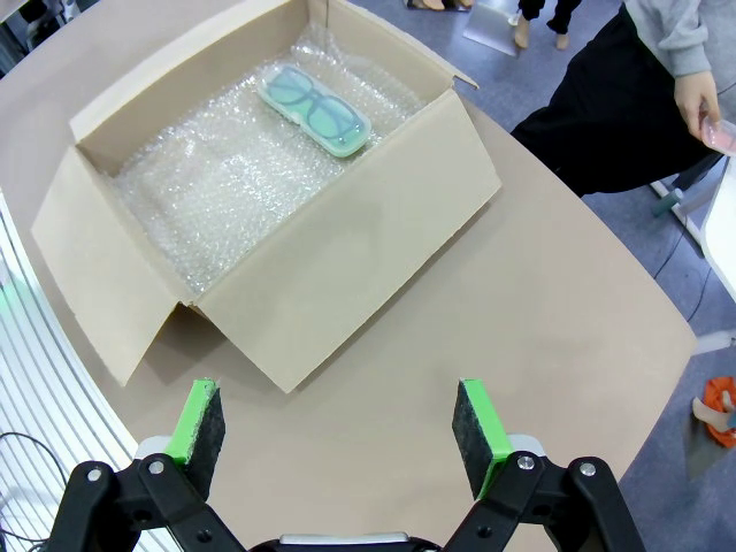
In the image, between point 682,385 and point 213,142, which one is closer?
point 213,142

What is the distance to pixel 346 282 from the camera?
393 millimetres

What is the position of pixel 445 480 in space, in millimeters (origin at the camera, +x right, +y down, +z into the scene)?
(81, 204, 396)

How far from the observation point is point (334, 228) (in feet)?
1.23

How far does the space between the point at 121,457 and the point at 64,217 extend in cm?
26.7

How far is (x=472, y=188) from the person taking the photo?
0.44m

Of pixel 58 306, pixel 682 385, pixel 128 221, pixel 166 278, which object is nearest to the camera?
pixel 166 278

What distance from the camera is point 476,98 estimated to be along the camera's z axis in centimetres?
165.2

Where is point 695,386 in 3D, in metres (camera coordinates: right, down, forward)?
(1.411, 0.443, 1.357)

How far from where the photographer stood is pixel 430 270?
45.6 centimetres

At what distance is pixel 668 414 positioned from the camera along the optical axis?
1.32 m

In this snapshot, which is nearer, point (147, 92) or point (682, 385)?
point (147, 92)

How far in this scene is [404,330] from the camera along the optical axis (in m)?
0.44

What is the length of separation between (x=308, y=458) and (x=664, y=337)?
47.5 cm

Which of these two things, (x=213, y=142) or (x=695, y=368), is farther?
(x=695, y=368)

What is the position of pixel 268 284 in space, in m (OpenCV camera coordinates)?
(-0.087, 0.000, 0.356)

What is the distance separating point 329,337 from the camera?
0.40 meters

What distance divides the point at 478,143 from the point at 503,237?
11.5cm

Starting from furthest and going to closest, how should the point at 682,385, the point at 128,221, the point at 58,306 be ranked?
1. the point at 682,385
2. the point at 58,306
3. the point at 128,221

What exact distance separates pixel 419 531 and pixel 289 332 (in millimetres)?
248

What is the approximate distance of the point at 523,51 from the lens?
1.78m

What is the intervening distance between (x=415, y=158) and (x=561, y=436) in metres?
0.34

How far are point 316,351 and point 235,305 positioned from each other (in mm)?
93
